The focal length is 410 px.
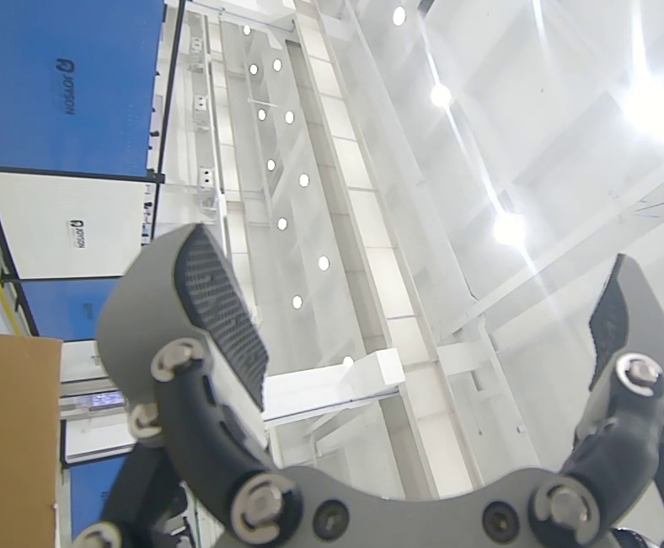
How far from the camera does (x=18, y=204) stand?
3.126 m

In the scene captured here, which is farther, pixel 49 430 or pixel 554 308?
pixel 554 308

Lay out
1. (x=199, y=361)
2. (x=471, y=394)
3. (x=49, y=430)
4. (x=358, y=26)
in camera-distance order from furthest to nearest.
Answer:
1. (x=358, y=26)
2. (x=471, y=394)
3. (x=49, y=430)
4. (x=199, y=361)

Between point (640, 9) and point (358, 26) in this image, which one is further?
point (358, 26)

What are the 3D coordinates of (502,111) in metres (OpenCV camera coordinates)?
(1.853, -1.793, 4.055)

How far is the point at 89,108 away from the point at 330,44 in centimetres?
508.9

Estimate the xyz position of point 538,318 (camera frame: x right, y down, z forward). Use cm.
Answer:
(209.5, 47.5, 387.3)

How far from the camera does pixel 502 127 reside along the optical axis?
13.392 feet

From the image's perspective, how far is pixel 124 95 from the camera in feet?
8.182

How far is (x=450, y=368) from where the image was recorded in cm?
477.4

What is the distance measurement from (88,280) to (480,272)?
3.977 meters

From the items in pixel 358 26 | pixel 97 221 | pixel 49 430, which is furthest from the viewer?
pixel 358 26

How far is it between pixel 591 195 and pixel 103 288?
4.665 m

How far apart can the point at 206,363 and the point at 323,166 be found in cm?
650.8

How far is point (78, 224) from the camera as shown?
11.175 ft

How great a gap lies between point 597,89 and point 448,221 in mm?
2281

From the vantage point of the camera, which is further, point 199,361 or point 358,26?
point 358,26

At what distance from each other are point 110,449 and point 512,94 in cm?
691.0

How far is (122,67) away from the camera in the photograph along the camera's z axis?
2.344 meters

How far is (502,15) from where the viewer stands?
386.5 cm

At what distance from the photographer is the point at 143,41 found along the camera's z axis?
7.348 ft

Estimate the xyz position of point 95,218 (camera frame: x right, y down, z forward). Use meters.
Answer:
(-1.787, -0.429, 3.389)

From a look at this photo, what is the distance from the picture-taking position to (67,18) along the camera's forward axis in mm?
2091
